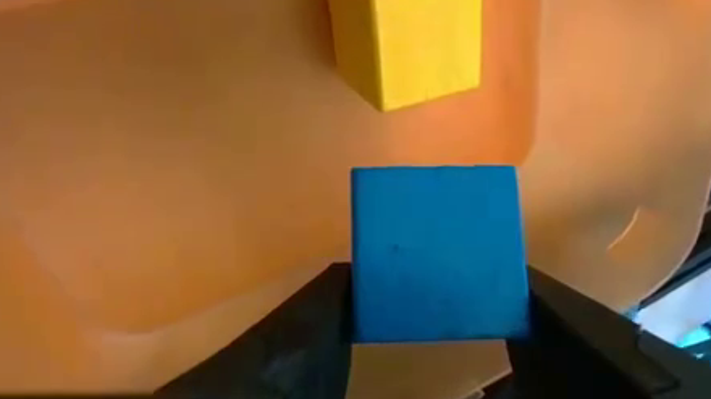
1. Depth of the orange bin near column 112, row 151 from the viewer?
Around 0.140m
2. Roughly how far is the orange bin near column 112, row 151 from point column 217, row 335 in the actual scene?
Around 0.077m
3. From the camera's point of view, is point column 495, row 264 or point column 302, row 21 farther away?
Point column 302, row 21
